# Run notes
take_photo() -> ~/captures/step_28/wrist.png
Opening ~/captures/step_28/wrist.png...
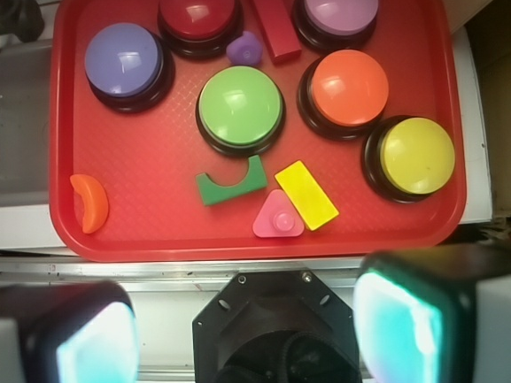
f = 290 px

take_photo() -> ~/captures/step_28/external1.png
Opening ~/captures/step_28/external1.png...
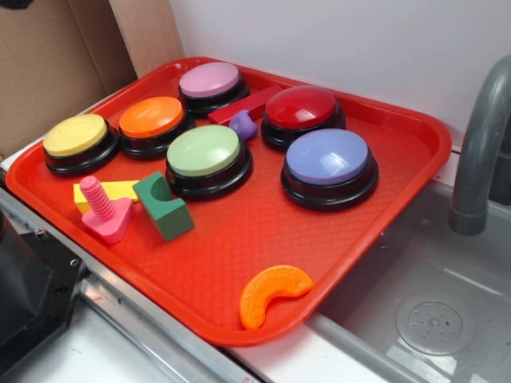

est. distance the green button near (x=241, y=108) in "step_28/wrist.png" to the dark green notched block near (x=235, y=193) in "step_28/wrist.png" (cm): 7.5
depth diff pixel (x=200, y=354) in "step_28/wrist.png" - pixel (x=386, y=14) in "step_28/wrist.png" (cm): -4.7
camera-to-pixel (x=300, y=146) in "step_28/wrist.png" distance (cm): 29.2
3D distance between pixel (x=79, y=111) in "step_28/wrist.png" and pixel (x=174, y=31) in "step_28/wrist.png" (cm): 12.5
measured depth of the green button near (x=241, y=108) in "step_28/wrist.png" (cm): 25.6
